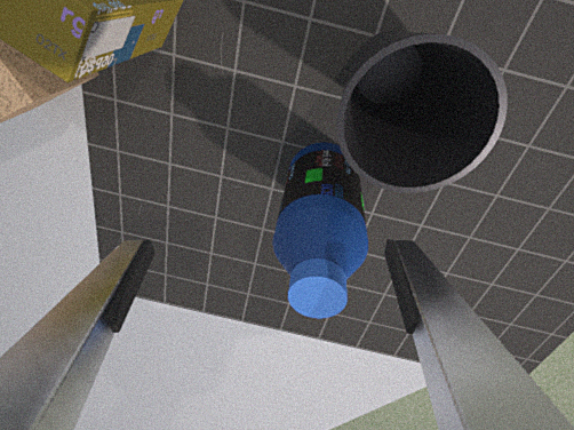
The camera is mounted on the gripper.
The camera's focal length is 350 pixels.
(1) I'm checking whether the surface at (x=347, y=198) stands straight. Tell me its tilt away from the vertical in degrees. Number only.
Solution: 0
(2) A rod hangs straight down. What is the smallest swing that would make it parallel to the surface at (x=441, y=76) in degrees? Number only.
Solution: 6
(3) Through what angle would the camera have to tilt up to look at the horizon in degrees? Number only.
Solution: 55
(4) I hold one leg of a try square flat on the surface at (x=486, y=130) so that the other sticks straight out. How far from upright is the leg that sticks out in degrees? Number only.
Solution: 83
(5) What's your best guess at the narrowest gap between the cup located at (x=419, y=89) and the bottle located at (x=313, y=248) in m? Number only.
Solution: 0.029
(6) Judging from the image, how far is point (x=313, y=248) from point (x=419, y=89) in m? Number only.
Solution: 0.134
